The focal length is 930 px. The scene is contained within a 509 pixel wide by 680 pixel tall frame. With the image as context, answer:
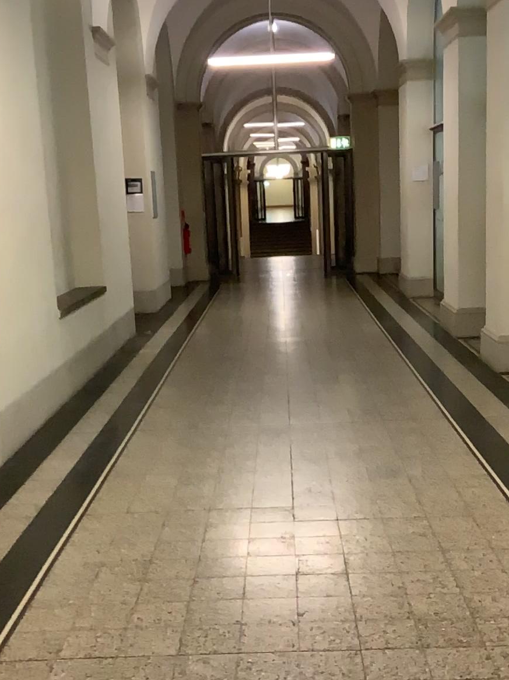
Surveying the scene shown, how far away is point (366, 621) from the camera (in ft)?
10.5

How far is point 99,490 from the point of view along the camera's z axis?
4.75m

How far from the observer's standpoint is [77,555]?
12.8 ft

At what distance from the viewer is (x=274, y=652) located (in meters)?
3.02

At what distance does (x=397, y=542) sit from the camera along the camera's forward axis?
390 centimetres

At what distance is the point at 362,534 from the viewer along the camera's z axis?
158 inches

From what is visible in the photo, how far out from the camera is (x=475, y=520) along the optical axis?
4112 mm

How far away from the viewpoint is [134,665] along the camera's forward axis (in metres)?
2.97

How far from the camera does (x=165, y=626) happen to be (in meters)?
3.24
